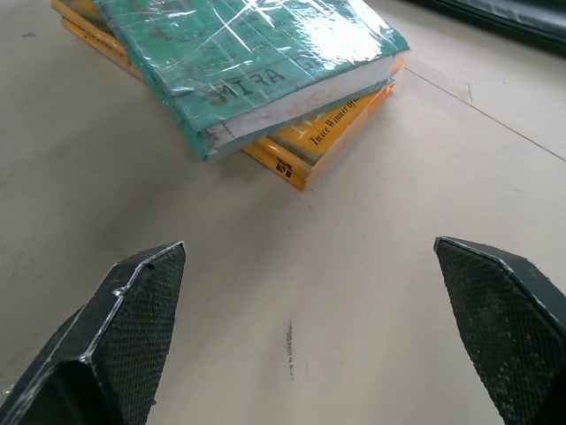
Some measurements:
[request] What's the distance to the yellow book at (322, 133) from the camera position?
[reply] Around 0.220 metres.
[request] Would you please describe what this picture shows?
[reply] Two stacked books, a teal one wrapped in shiny plastic on top of an orange-yellow one, lie on a pale surface in front of a gripper's two fingers.
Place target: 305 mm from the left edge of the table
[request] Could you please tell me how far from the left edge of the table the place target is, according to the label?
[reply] The place target is 305 mm from the left edge of the table.
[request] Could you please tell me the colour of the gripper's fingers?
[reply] Black
